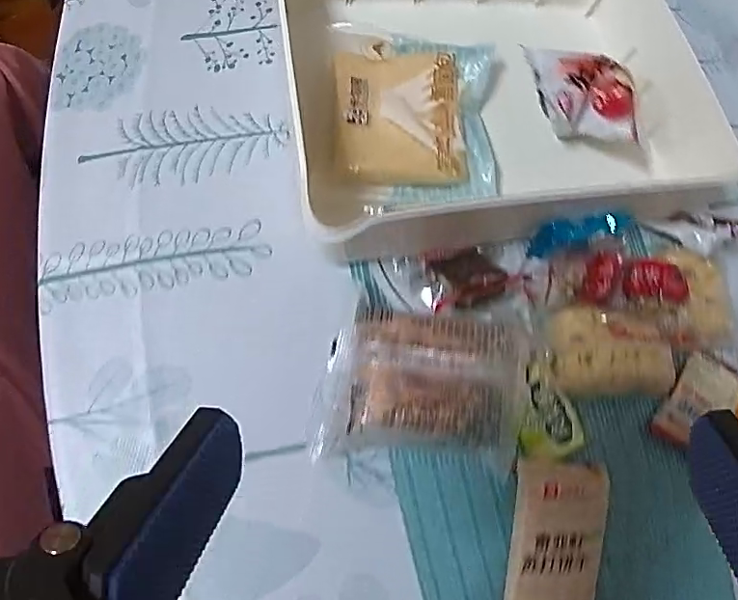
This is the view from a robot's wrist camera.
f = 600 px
How far is the white tray at pixel (693, 83) from point (319, 150), in mm? No need to be exact. Tell me briefly. Answer: The distance is about 298 millimeters.
Point to a red-and-white packet. Answer: (591, 93)
Could you estimate how far point (352, 119) is from the camera, in mm? No need to be exact. Tell me briefly. Answer: The camera is 390 millimeters from point (352, 119).
